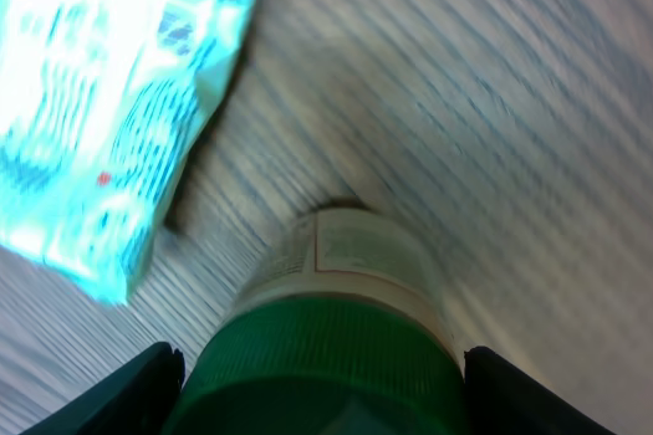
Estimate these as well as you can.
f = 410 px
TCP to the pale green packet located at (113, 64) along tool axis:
6.8 centimetres.
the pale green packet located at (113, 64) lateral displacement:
Left 7.2 centimetres.
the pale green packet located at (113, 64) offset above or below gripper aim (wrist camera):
Up 6.2 centimetres.
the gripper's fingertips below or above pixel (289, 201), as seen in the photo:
Below.
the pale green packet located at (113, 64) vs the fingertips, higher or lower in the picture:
Higher.
